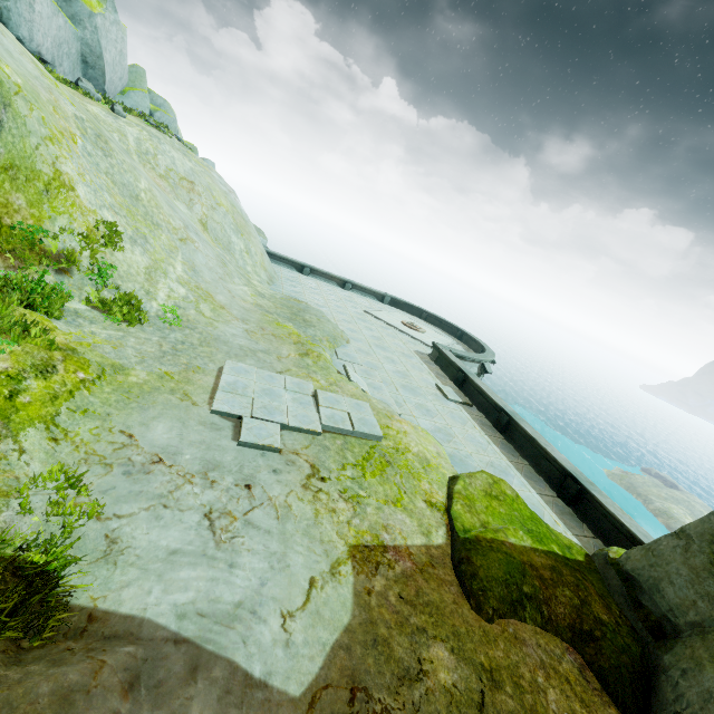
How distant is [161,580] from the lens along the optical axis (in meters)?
4.14

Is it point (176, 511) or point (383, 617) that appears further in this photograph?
point (176, 511)

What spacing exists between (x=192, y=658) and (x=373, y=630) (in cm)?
217

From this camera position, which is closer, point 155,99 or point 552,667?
point 552,667

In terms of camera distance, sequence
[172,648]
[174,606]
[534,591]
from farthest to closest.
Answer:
[534,591], [174,606], [172,648]

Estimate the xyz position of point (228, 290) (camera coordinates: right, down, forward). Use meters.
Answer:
(-5.15, -2.66, 14.28)

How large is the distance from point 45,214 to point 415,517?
11.1 meters

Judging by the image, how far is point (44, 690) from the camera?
2473 millimetres

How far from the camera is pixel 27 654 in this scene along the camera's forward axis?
2885 millimetres

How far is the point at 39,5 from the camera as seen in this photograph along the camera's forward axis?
15508mm

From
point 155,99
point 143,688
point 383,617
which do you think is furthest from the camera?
point 155,99

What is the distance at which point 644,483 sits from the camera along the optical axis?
145 feet

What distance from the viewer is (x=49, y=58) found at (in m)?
16.9

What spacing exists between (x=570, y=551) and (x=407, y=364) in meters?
11.1

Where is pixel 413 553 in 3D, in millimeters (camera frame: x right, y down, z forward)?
(946, 3307, 5996)

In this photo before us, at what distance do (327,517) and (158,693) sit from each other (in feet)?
10.2

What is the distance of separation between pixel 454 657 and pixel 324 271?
27144mm

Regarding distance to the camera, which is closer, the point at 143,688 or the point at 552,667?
the point at 143,688

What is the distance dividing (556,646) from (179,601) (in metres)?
5.51

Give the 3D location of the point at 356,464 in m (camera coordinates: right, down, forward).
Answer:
(-0.01, 2.30, 7.63)

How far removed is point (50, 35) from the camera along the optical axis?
16.5 metres

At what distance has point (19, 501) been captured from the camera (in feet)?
14.3

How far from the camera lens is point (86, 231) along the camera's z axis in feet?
31.2
